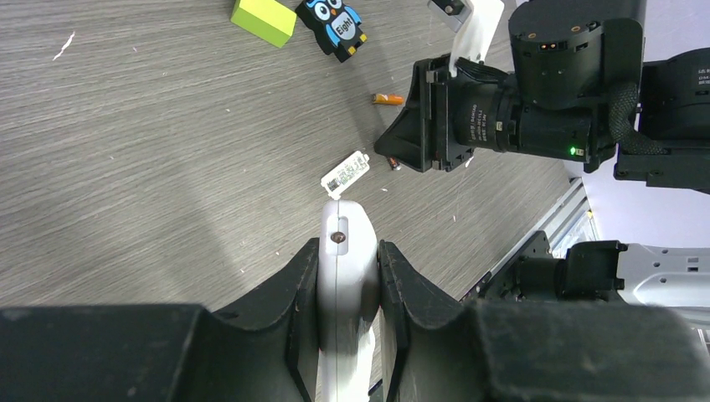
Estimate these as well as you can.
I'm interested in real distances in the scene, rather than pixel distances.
* **straight-line distance the point at x=362, y=48 to the point at x=45, y=79:** 29 cm
* **estimated depth of the point at x=578, y=248:** 46 cm
* **range to the point at x=143, y=255:** 26 cm
